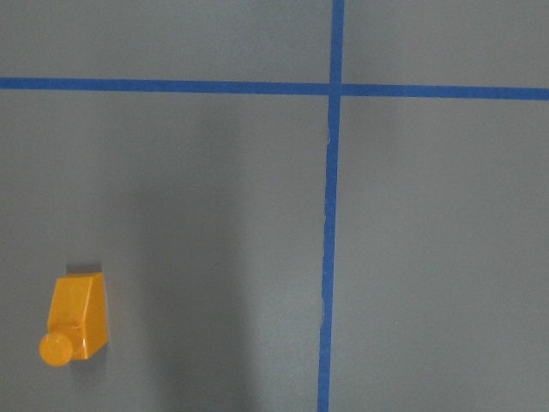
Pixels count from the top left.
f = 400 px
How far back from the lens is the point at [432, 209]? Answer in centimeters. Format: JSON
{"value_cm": 35.1}

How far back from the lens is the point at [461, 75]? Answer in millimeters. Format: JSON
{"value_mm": 344}

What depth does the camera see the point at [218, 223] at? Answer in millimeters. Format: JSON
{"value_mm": 352}

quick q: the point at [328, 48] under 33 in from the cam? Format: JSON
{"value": true}

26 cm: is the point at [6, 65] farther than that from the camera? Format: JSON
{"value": true}

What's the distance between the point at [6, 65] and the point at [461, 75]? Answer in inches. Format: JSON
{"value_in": 15.6}

